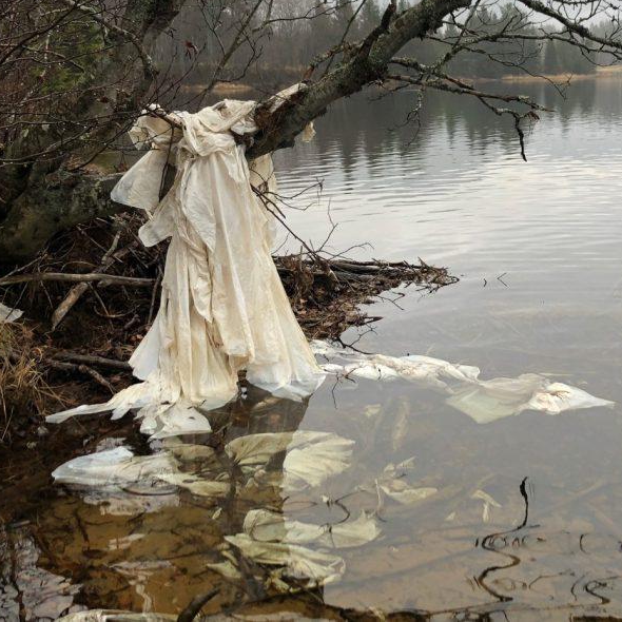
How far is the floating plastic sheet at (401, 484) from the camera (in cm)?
471.9
